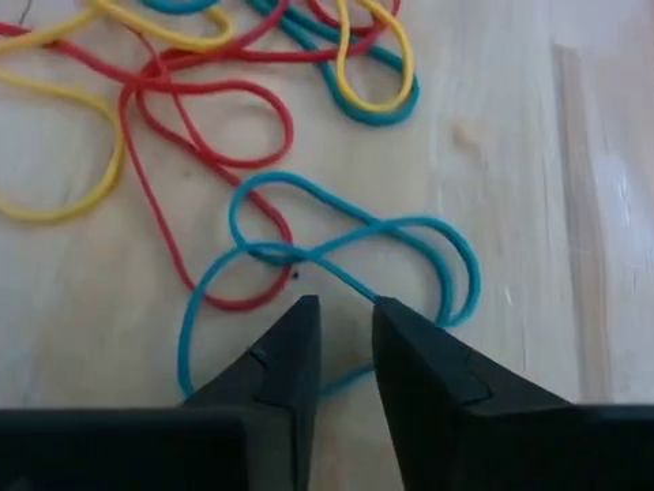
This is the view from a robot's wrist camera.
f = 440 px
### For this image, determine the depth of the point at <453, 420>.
around 6.5 cm

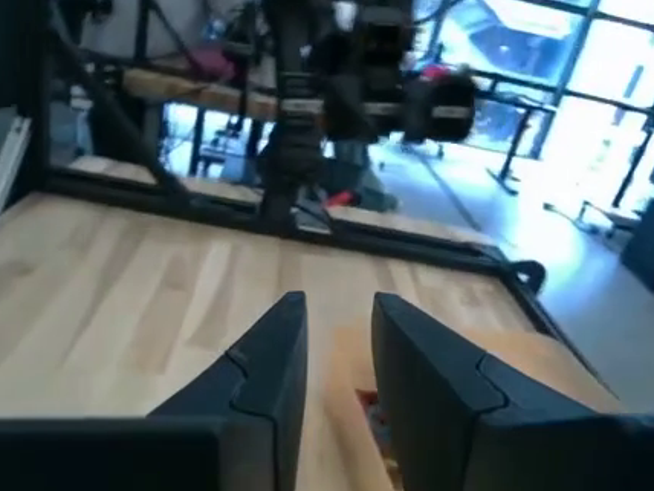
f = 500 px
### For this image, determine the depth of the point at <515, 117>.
around 433.1 cm

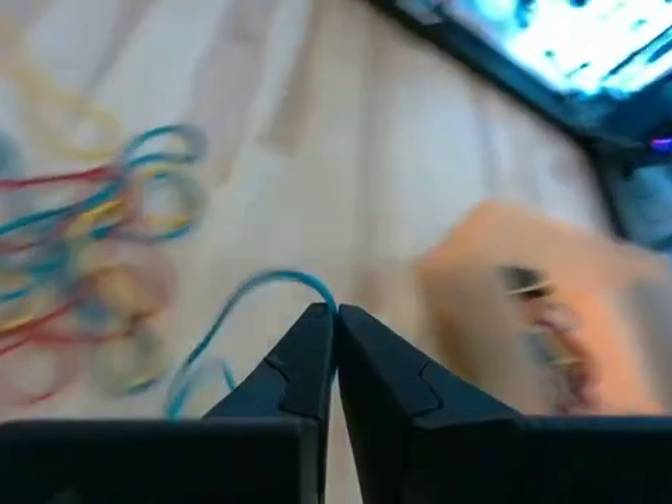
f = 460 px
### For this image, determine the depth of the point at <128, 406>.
around 18.4 cm

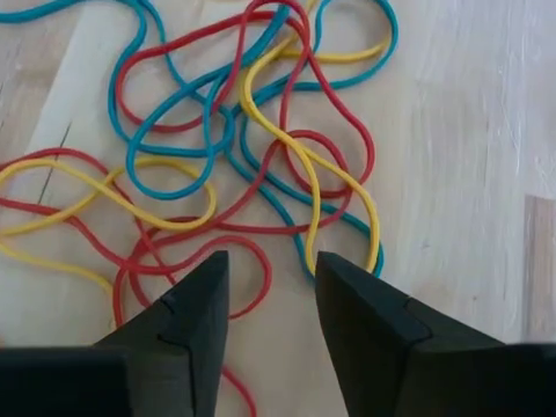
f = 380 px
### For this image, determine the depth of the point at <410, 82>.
around 15.0 cm

